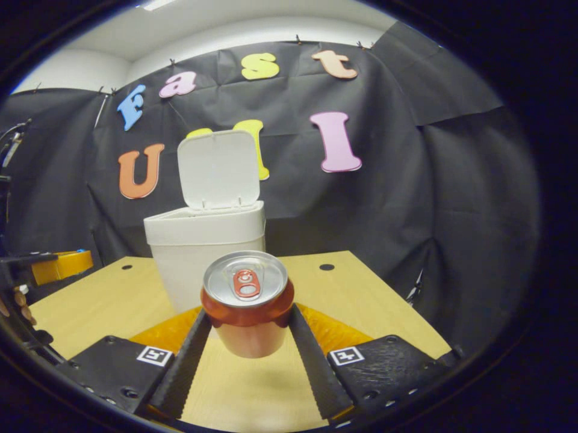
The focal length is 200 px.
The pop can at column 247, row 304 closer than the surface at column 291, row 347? yep
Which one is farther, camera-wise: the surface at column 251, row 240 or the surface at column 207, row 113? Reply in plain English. The surface at column 207, row 113, it's more distant.
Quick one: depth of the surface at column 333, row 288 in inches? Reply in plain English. That's 20.1 inches.
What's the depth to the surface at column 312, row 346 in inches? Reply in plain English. Estimated at 3.0 inches.
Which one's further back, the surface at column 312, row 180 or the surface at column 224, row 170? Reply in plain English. The surface at column 312, row 180.
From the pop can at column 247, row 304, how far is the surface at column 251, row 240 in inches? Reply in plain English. Around 6.9 inches.
